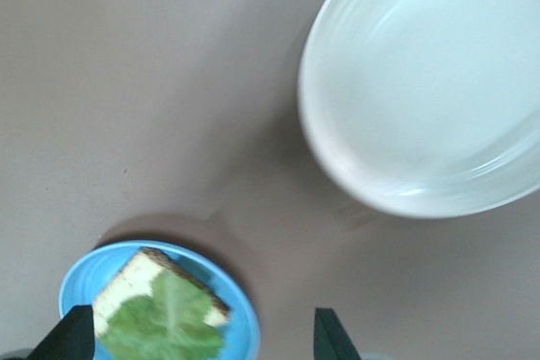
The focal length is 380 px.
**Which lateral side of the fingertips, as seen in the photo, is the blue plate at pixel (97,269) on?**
left

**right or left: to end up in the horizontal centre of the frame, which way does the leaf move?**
right

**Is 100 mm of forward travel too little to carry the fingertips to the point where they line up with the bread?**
yes

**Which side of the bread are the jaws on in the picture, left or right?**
right

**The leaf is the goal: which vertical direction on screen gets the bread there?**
down

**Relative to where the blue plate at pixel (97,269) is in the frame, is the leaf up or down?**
down

